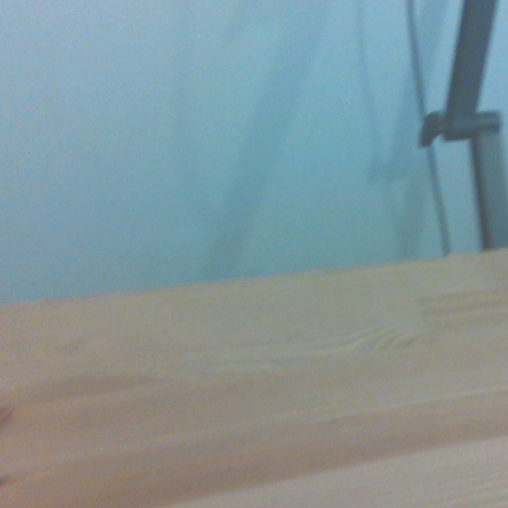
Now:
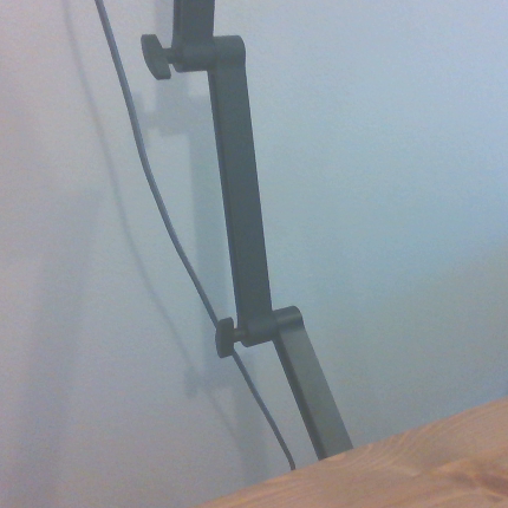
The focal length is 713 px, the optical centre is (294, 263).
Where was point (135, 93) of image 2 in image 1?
out of view
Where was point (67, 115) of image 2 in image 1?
out of view
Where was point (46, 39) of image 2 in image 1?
out of view
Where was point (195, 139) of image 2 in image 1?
out of view
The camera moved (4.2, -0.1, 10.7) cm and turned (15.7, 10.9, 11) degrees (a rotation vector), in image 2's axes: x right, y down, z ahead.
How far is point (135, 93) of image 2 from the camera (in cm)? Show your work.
Same point in image 1: out of view, so can't triangulate
Depth by eye ≈ 67.5 cm
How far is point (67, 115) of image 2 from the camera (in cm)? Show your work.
Same point in image 1: out of view, so can't triangulate
Depth by eye ≈ 66.1 cm
